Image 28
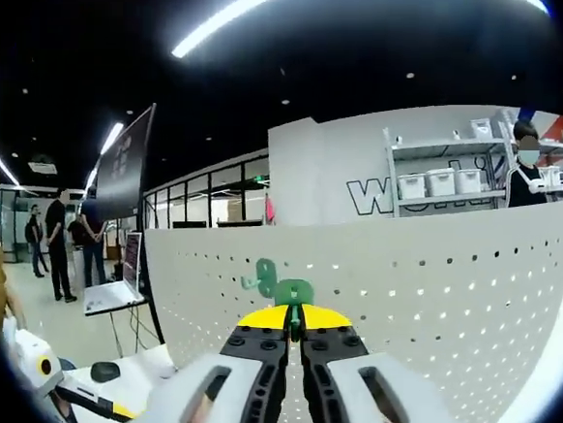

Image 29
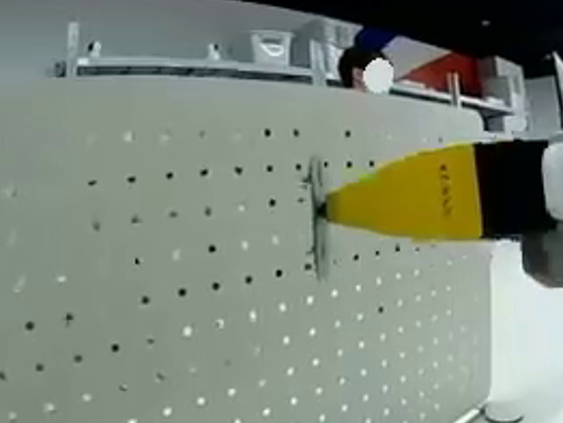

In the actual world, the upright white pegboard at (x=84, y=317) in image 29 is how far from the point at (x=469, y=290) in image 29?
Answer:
~39.9 cm
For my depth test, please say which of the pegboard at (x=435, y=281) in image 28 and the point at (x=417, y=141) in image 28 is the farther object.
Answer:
The point at (x=417, y=141) in image 28
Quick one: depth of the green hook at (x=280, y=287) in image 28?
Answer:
~12.5 cm
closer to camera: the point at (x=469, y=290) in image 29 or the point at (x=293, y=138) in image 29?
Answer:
The point at (x=293, y=138) in image 29
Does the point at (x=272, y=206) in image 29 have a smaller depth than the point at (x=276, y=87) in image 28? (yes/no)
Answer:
Yes
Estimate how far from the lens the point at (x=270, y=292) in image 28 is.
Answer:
~21.2 cm
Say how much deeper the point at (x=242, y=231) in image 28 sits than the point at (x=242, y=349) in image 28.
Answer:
~17.0 cm
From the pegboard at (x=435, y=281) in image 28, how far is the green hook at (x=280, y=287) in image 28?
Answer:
~13.1 cm
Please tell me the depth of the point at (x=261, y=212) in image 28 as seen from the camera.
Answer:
~386.1 cm
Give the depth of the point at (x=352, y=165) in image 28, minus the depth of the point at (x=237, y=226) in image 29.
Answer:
223.5 cm
